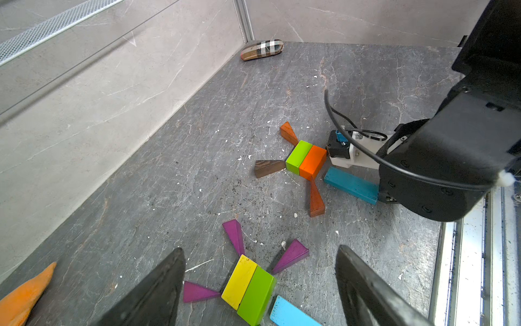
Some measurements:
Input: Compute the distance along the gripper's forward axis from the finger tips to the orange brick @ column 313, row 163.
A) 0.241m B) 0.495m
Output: A) 0.241m
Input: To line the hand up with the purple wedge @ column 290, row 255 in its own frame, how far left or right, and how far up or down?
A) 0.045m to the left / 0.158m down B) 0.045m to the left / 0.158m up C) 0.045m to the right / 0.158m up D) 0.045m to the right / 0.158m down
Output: D) 0.045m to the right / 0.158m down
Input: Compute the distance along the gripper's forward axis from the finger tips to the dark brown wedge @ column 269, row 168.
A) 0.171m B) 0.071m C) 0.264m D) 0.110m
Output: C) 0.264m
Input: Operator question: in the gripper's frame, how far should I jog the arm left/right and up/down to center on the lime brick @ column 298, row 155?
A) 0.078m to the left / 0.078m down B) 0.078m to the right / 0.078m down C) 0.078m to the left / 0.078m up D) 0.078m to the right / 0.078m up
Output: B) 0.078m to the right / 0.078m down
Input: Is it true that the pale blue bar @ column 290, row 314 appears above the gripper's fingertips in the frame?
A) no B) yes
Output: A) no
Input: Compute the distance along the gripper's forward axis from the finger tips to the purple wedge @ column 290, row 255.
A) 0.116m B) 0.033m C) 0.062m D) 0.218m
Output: A) 0.116m
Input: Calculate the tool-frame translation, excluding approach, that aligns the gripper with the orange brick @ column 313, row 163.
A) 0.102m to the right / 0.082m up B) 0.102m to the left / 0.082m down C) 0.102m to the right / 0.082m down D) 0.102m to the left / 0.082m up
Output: C) 0.102m to the right / 0.082m down
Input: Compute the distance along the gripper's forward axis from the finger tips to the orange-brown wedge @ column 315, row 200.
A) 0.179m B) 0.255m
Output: A) 0.179m
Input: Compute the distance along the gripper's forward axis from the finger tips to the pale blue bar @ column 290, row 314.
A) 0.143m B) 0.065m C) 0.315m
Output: B) 0.065m
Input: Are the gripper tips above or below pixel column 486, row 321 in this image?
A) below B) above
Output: B) above
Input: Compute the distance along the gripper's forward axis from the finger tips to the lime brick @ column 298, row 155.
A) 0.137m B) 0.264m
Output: B) 0.264m
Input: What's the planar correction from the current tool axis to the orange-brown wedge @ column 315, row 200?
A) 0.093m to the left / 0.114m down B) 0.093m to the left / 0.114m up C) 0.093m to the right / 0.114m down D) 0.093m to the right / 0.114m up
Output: C) 0.093m to the right / 0.114m down
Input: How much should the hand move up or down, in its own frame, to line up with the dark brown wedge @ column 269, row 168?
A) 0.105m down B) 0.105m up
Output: A) 0.105m down
